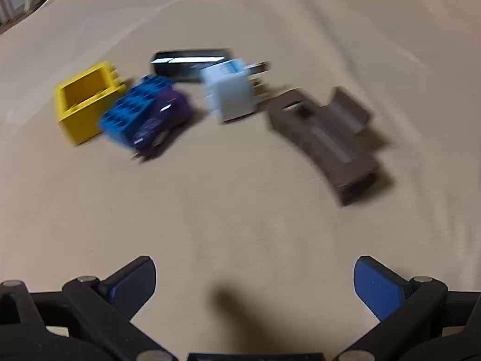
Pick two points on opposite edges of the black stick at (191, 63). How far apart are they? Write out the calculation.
Real size ≈ 3.0 cm
Edges: (191, 49), (192, 83)
Size in pixels = √((192 − 191)² + (83 − 49)²) = 34 px
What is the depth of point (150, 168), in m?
0.242
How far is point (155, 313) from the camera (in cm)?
17.9
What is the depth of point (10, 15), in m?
1.830
